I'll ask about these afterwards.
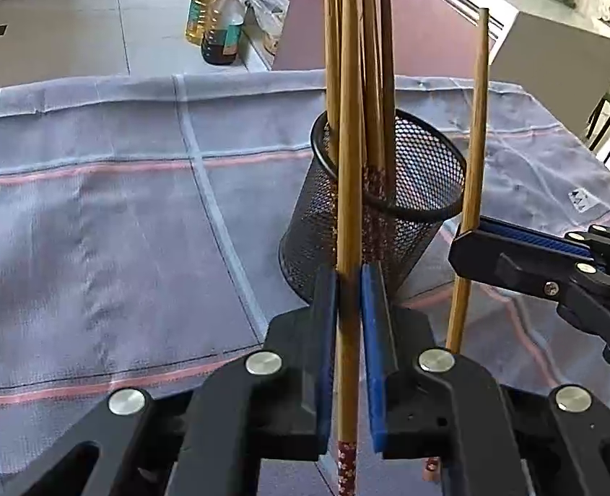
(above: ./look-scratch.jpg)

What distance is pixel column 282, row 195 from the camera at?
30.9 centimetres
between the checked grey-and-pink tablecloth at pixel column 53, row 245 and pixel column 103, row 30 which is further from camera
pixel column 103, row 30
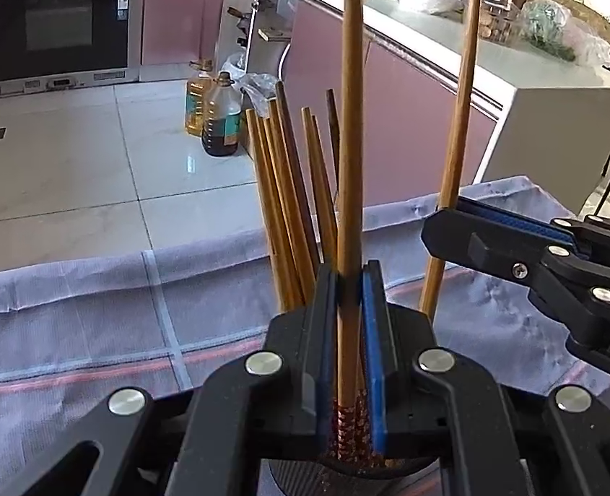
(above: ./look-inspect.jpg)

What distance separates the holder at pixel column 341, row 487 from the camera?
19.8 centimetres
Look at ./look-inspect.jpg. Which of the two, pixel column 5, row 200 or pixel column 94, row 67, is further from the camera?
pixel column 94, row 67
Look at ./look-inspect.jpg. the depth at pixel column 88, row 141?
169.1 centimetres
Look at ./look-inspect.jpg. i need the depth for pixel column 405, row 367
8.5 centimetres
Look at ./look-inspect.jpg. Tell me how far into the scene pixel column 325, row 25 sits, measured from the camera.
107.5 centimetres
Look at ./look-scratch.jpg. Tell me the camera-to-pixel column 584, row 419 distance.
6.1 centimetres
